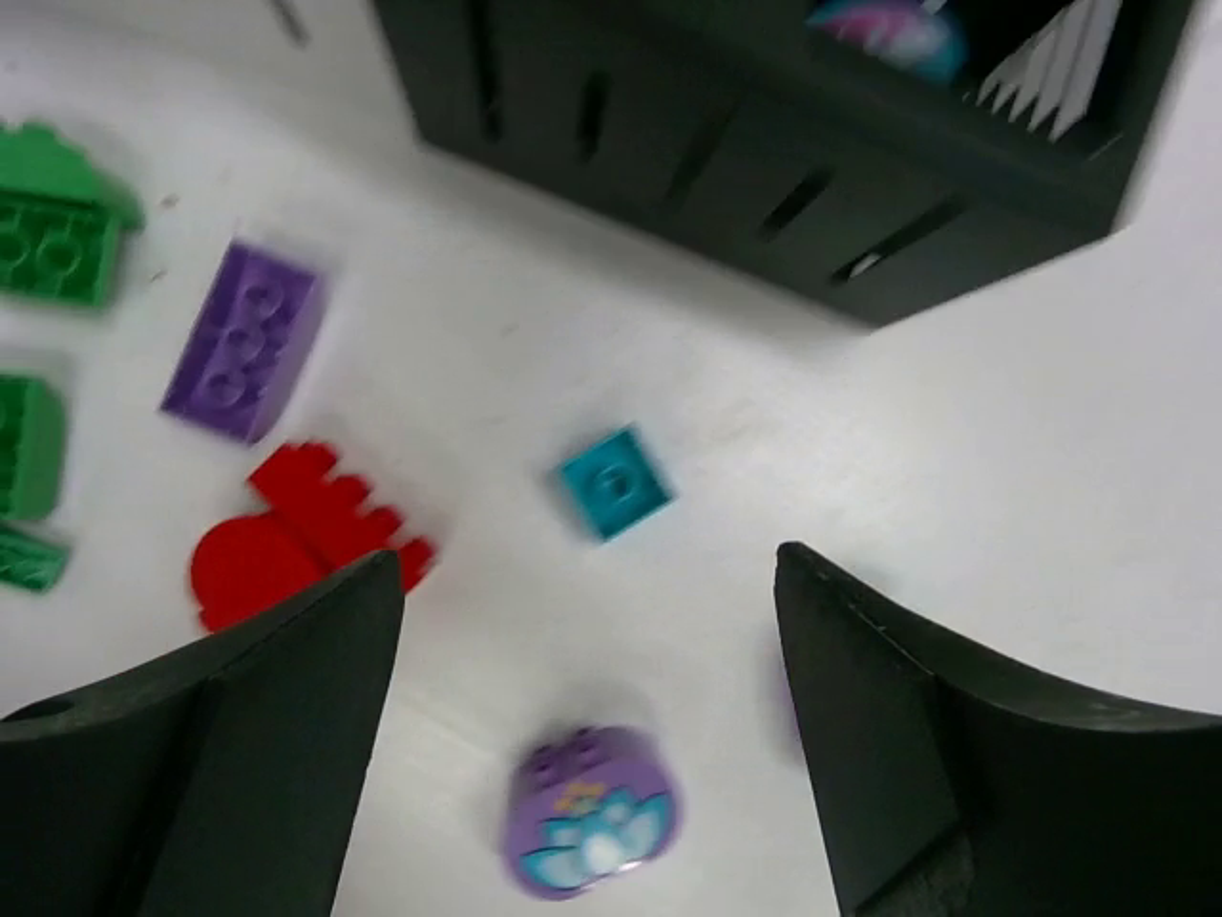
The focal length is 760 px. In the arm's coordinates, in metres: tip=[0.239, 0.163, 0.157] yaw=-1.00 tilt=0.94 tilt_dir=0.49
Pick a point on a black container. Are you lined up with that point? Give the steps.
Black container: pixel (718, 125)
Spot straight below the gripper: (563, 537)
Error right in the image ≈ 0.034 m
Error up in the image ≈ 0.105 m
Image right, in the arm's axes = (cos(yaw), sin(yaw)) = (cos(-1.00), sin(-1.00)) = (0.540, -0.841)
Image up, in the arm's axes = (-sin(yaw), cos(yaw)) = (0.841, 0.540)
Move = error right × image right + error up × image up = 0.034 × (0.540, -0.841) + 0.105 × (0.841, 0.540) = (0.107, 0.028) m
Goal = tip + move = (0.239, 0.163) + (0.107, 0.028) = (0.346, 0.191) m
Length of the move = √(0.107² + 0.028²) = 0.111 m
Lined up (within 0.02 m)? 0.111 ≥ 0.02, so no
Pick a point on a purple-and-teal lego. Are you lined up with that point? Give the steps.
Purple-and-teal lego: pixel (592, 797)
Spot straight below the gripper: (563, 537)
Error right in the image ≈ 0.008 m
Error up in the image ≈ -0.086 m
Image right, in the arm's axes = (cos(yaw), sin(yaw)) = (cos(-1.00), sin(-1.00)) = (0.540, -0.841)
Image up, in the arm's axes = (-sin(yaw), cos(yaw)) = (0.841, 0.540)
Move = error right × image right + error up × image up = 0.008 × (0.540, -0.841) + (-0.086) × (0.841, 0.540) = (-0.068, -0.053) m
Goal = tip + move = (0.239, 0.163) + (-0.068, -0.053) = (0.171, 0.110) m
Length of the move = √((-0.068)² + (-0.053)²) = 0.086 m
Lined up (within 0.02 m)? 0.086 ≥ 0.02, so no
